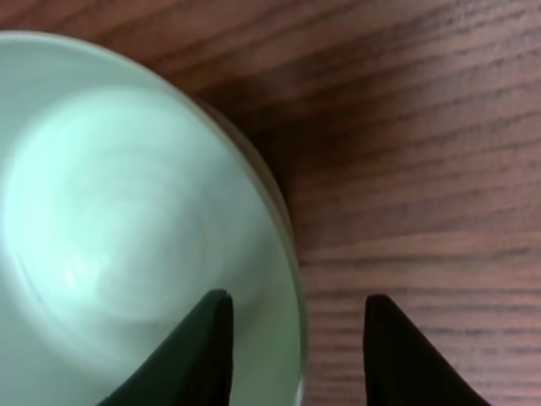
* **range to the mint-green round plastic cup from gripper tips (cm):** 9.2
